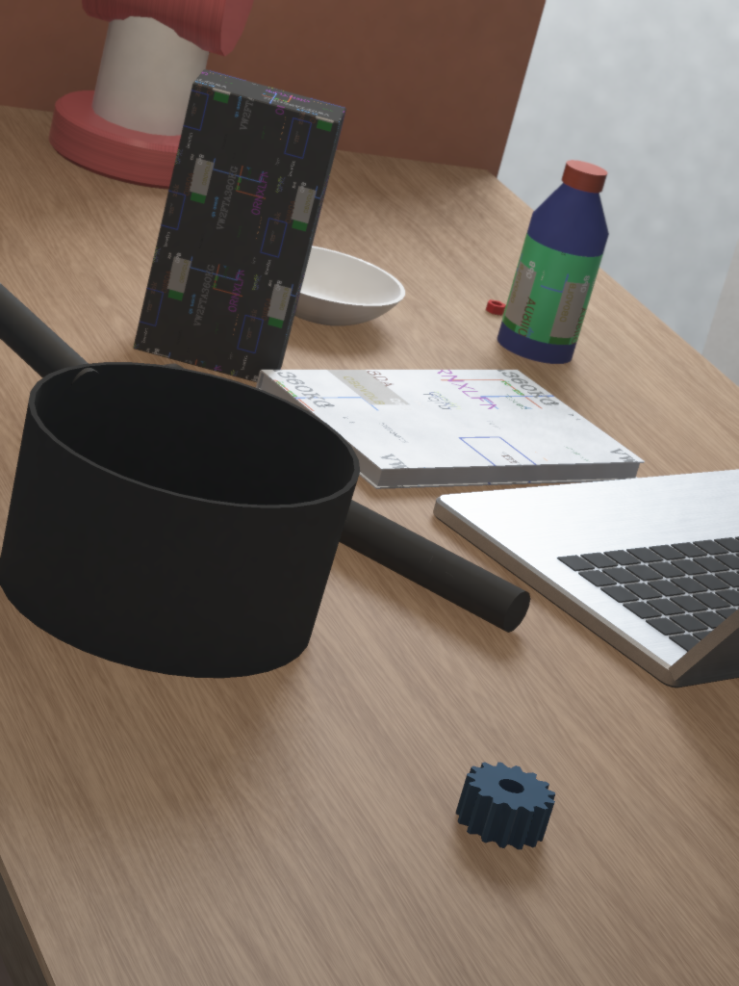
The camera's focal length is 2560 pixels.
Now find how far the gear @ column 505, row 805 is from the box @ column 238, row 225. In centimeters, please. Answer in a sentence.
=> Taking depth into account, the box @ column 238, row 225 and the gear @ column 505, row 805 are 55 cm apart.
How far off is the pot @ column 162, row 546 from whoever took this picture? In centimeters, please. Answer in a sentence.
=> The distance between the lens and the pot @ column 162, row 546 is 122 cm.
Is pixel column 407, row 560 or is the book @ column 454, row 427 the farther one from the camera? Answer in a sentence.
=> Of the pair pixel column 407, row 560 and the book @ column 454, row 427, the one farther out is the book @ column 454, row 427.
Which one is deeper in the image, the gear @ column 505, row 805 or pixel column 615, row 485? Answer in a sentence.
=> Of pixel column 615, row 485 and the gear @ column 505, row 805, the one farther from the camera is pixel column 615, row 485.
Tell me which of pixel column 326, row 956 and the box @ column 238, row 225 sits nearer to the lens. Answer in a sentence.
=> Between pixel column 326, row 956 and the box @ column 238, row 225, the one more in the foreground is pixel column 326, row 956.
Where along the depth axis is pixel column 274, row 900, counting from the camera? In centimeters, please. Answer in a sentence.
=> The camera is separated from pixel column 274, row 900 by 109 cm.
Report the depth value at pixel column 147, row 221. In centimeters, please. Answer in a sentence.
=> In camera coordinates, pixel column 147, row 221 has a depth of 189 cm.
Would you say pixel column 302, row 968 lies more than 200 cm from where the camera is? Yes or no?
=> No.
